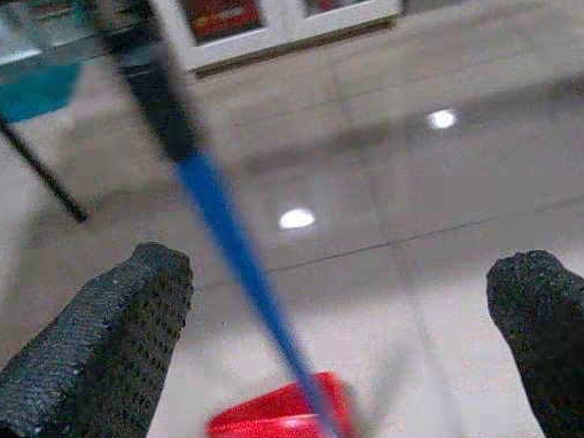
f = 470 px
Of the two, pixel (262, 437) and pixel (577, 171), the one nearest the camera is pixel (262, 437).
The camera sees pixel (61, 353) at a depth of 2.5 in.
From the viewpoint of this photo, pixel (250, 415) is 29.0 in away.
Of pixel (382, 404) and pixel (371, 166), the lower depth value goes to pixel (382, 404).
